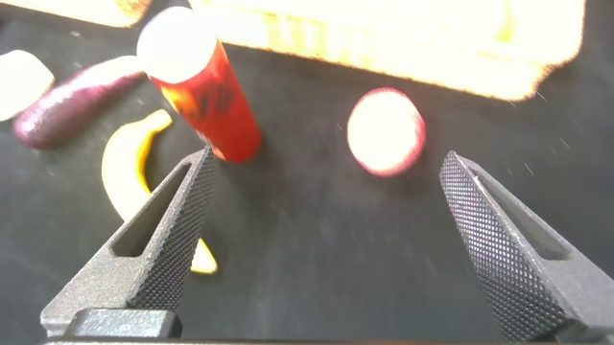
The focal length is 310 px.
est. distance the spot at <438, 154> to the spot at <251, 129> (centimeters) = 19.2
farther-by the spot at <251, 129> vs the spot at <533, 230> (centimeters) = 22.0
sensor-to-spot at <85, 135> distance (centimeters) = 36.4
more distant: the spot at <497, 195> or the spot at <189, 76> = spot at <189, 76>
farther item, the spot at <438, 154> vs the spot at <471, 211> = spot at <438, 154>
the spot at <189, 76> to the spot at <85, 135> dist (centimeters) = 24.4
